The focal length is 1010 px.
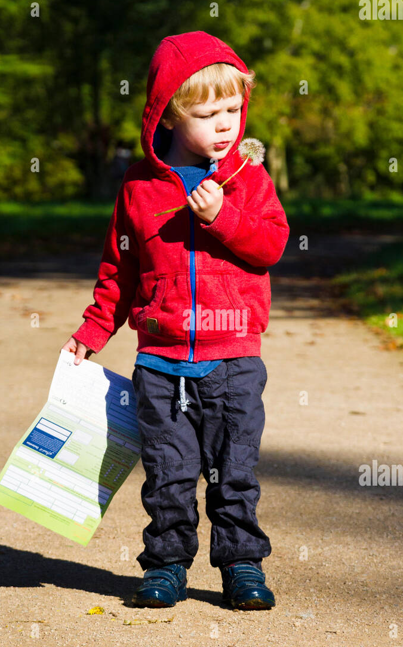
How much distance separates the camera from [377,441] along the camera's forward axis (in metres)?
5.45

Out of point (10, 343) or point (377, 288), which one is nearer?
point (10, 343)

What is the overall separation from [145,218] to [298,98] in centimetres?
3636

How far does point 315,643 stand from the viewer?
2897 mm

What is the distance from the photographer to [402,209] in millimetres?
29611

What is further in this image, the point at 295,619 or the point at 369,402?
the point at 369,402

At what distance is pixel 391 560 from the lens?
3687mm

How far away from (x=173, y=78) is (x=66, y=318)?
7.32 meters

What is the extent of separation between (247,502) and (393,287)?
8.87m

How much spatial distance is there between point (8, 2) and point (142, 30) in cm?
589

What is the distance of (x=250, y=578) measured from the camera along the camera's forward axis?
3180 millimetres

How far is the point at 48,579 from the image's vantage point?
11.6 ft

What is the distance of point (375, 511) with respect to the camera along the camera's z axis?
14.2 ft

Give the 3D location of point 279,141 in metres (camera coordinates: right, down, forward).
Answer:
(2.91, -6.82, 38.05)

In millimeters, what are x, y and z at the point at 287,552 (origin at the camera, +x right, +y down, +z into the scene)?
(323, 860, 3780)

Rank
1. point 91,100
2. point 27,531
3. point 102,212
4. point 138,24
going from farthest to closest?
point 91,100, point 138,24, point 102,212, point 27,531

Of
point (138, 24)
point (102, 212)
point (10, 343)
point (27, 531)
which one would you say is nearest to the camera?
point (27, 531)

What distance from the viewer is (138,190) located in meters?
3.19

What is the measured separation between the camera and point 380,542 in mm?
3905

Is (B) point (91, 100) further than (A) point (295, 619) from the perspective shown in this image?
Yes

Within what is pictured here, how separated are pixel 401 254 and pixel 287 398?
8.90 metres

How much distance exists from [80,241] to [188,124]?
1751 cm

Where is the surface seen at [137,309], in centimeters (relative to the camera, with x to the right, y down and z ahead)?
(-20, -4, 319)
